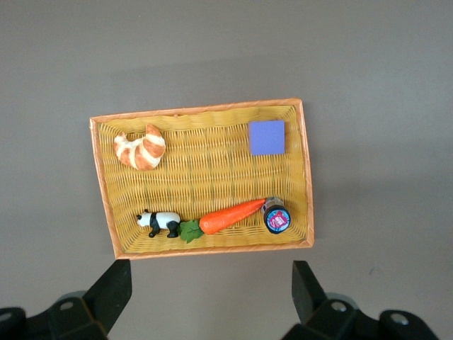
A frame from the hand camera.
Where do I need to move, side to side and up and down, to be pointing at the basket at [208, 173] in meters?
Correction is 0.033 m left and 0.026 m up.
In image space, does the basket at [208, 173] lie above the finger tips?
Yes.
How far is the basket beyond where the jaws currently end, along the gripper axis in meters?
About 0.413 m, forward only.
